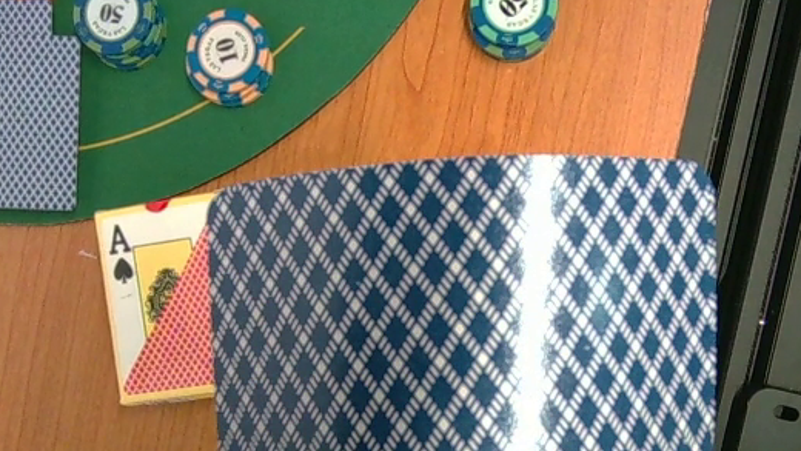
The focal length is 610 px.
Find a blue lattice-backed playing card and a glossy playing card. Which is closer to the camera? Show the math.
Blue lattice-backed playing card: at (467, 345), depth ≈ 5.9 cm
Glossy playing card: at (30, 71), depth ≈ 29.3 cm
Comparison: 5.9 < 29.3
Closer to the camera: blue lattice-backed playing card
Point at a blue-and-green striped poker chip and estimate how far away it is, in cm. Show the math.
Position in the image: (509, 17)
Edges: (469, 3), (558, 3)
Apparent span = 558 − 469 = 89 px
Actual span ≈ 4.1 cm
Distance from the camera = focal length × actual span / apparent span = 610 × 4.1 / 89 = 28.1 cm
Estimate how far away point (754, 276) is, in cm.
27.7
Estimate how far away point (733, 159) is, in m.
0.282
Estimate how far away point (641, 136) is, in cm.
27.9
